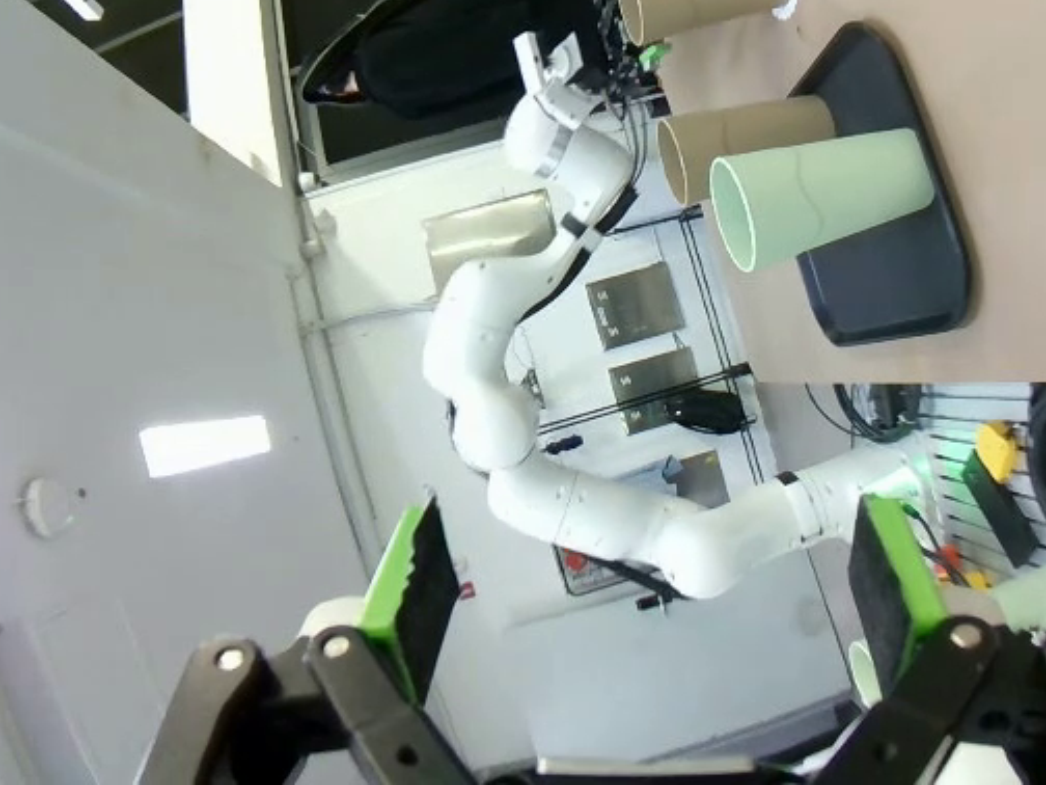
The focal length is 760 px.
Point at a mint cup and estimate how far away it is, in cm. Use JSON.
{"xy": [785, 202], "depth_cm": 51.1}
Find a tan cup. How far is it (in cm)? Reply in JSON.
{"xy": [694, 140], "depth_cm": 65.4}
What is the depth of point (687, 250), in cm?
436.0
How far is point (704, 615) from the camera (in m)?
4.105
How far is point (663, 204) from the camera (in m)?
4.418
